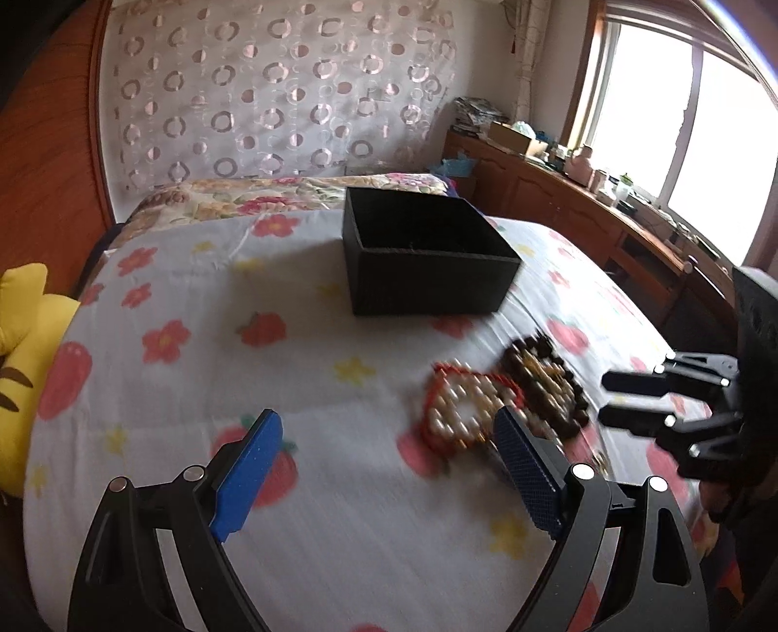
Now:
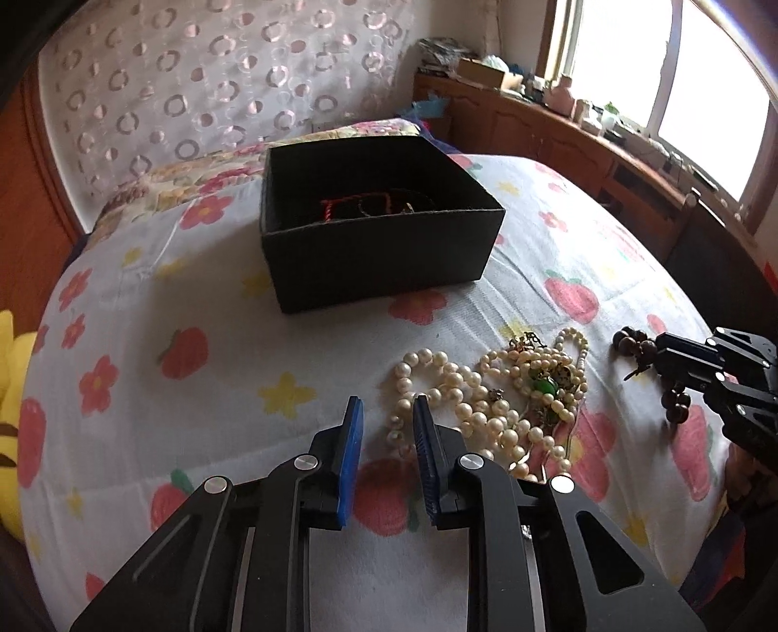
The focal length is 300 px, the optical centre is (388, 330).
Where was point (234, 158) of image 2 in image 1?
[272, 186]
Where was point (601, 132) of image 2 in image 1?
[614, 203]
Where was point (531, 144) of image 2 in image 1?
[548, 211]
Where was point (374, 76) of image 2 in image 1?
[410, 128]
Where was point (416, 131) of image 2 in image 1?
[444, 189]
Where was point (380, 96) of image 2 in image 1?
[412, 148]
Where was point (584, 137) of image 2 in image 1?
[598, 208]
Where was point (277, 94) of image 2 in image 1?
[319, 131]
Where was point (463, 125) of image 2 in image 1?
[486, 187]
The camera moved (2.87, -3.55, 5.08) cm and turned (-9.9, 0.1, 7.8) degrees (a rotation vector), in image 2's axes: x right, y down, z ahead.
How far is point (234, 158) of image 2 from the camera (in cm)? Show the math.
Match in image 1: (272, 186)
Lens distortion: too large to triangulate
Depth by eye ≈ 91.8 cm
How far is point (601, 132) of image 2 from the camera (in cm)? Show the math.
Match in image 1: (614, 203)
Lens distortion: too large to triangulate
Depth by eye ≈ 90.4 cm
